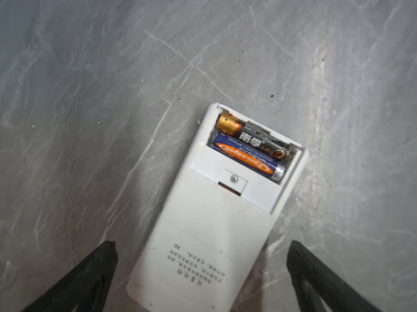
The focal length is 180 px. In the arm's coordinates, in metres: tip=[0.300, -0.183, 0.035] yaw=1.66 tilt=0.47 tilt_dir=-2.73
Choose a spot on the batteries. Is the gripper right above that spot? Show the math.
Batteries: pixel (250, 151)
Going straight down, the gripper lands at: (201, 245)
Error right in the image ~ 0.027 m
Error up in the image ~ 0.050 m
Image right, in the arm's axes = (cos(yaw), sin(yaw)) = (cos(1.66), sin(1.66)) = (-0.089, 0.996)
Image up, in the arm's axes = (-sin(yaw), cos(yaw)) = (-0.996, -0.089)
Move = error right * image right + error up * image up = 0.027 * (-0.089, 0.996) + 0.050 * (-0.996, -0.089) = (-0.052, 0.022) m
Goal = tip + move = (0.300, -0.183) + (-0.052, 0.022) = (0.248, -0.161) m
Distance to move = sqrt((-0.052)**2 + 0.022**2) = 0.056 m
Lined up (within 0.02 m)? 0.056 >= 0.02, so no
